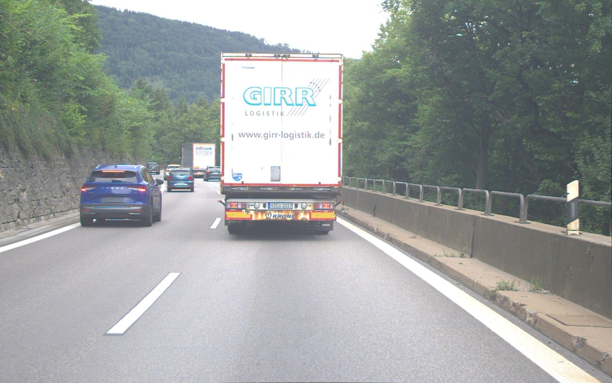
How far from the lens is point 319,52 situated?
22142 mm

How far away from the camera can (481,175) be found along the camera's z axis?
168 ft

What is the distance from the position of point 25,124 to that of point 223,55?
856 cm

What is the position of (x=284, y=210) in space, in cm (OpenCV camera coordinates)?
(-40, 47, 2240)

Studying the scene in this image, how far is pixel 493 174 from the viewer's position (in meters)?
47.1

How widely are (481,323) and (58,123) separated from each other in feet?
80.5

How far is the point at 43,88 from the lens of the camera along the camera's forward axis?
29507mm

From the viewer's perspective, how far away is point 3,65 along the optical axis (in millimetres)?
28486

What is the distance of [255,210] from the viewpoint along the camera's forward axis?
22.4m

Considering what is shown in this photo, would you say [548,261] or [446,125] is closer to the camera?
[548,261]

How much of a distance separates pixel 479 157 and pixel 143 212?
28679 millimetres

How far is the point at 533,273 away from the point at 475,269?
1.78 m

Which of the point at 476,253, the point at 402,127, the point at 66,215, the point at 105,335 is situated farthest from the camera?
the point at 402,127

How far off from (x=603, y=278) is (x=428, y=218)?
13.1 metres

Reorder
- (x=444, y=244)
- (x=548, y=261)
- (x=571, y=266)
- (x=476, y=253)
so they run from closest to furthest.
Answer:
(x=571, y=266) < (x=548, y=261) < (x=476, y=253) < (x=444, y=244)

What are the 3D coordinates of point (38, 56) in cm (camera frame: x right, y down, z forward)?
(-774, -380, 3181)

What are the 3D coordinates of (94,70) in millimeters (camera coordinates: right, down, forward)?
(-7719, -4288, 40275)

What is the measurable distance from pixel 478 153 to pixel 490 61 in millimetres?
4694

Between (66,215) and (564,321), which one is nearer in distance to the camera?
(564,321)

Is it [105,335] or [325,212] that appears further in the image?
[325,212]

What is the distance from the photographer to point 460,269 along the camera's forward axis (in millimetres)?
15944

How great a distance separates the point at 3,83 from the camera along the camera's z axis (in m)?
28.2

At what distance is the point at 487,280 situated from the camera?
14.3 meters
